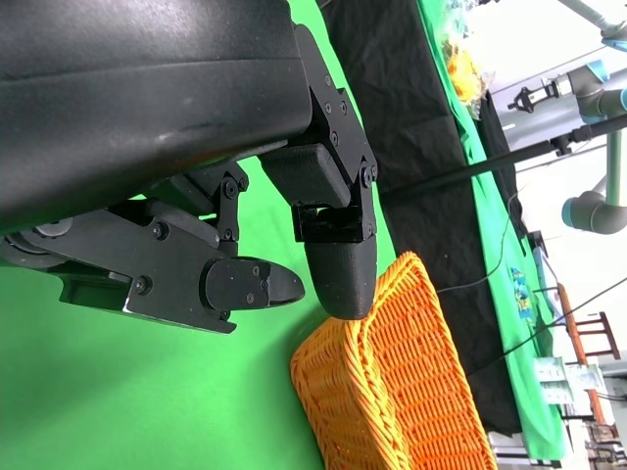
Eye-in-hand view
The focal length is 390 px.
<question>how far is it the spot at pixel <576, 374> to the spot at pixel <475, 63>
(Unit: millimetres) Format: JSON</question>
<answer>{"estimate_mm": 697}</answer>
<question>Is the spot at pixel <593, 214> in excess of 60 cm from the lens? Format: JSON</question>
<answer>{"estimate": true}</answer>
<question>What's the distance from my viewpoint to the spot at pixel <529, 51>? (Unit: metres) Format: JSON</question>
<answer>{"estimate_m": 1.511}</answer>
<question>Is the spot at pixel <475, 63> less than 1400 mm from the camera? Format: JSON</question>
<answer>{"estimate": true}</answer>
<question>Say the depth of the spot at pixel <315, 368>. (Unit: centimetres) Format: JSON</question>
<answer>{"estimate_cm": 28.5}</answer>
